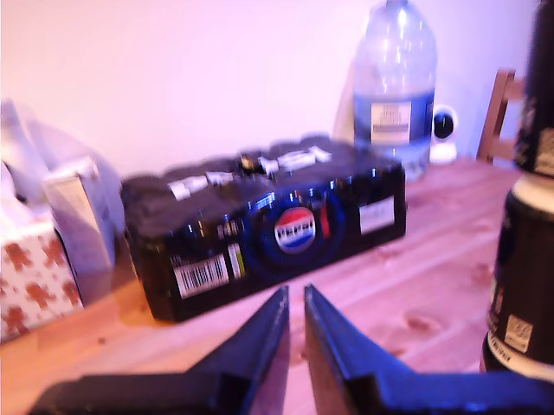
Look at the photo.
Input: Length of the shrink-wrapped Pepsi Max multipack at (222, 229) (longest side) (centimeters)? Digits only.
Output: 38.2
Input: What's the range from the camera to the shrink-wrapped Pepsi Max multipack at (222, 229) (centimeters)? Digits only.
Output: 46.3
